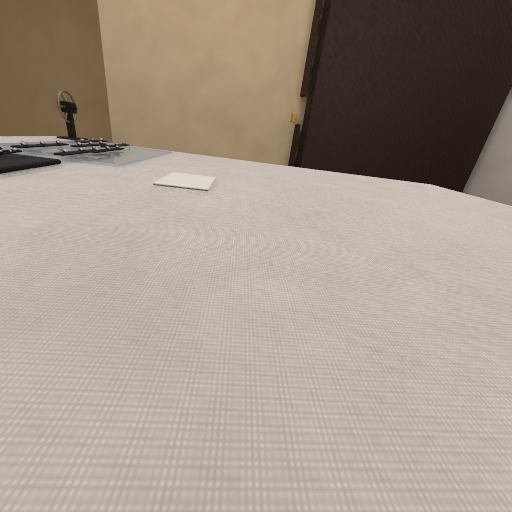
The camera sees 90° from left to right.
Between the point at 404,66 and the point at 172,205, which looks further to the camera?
the point at 404,66

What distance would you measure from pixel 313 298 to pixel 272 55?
289.8 cm

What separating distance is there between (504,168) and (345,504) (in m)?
3.412

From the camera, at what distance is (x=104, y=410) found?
6.90 inches

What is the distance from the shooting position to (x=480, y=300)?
1.272ft

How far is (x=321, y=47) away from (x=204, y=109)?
1.219 m

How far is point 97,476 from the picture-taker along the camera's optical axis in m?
0.143

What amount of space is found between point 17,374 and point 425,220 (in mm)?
1016

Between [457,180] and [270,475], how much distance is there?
357.7 cm

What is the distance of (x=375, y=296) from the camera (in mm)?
359

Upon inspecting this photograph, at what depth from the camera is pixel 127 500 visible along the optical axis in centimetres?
13.5

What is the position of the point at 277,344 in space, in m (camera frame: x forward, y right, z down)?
(0.252, 0.021, 0.088)

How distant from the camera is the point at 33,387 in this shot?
18.3 centimetres

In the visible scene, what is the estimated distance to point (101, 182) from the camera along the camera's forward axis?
30.03 inches

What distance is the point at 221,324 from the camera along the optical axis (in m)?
0.268

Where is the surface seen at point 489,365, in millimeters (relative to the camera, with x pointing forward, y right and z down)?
(262, 242, 114)

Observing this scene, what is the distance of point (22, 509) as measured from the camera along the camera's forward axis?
0.419 ft

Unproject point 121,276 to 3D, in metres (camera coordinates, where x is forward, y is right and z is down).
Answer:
(0.325, -0.173, 0.026)

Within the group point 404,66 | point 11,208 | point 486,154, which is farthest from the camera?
point 486,154

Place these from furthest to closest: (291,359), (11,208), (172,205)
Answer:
(172,205) → (11,208) → (291,359)

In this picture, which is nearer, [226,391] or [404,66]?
[226,391]

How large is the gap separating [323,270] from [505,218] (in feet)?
3.854

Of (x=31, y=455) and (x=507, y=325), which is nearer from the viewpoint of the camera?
(x=31, y=455)
